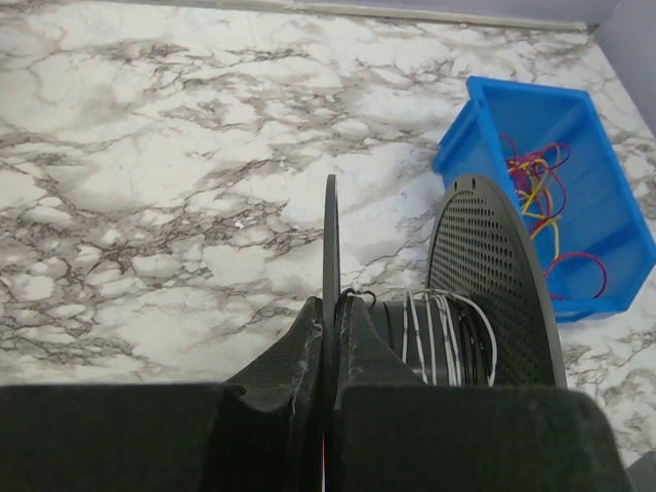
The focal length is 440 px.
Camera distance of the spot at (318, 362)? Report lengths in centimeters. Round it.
9 cm

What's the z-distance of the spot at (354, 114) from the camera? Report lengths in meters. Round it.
0.54 m

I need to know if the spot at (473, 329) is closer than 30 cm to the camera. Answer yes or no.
yes

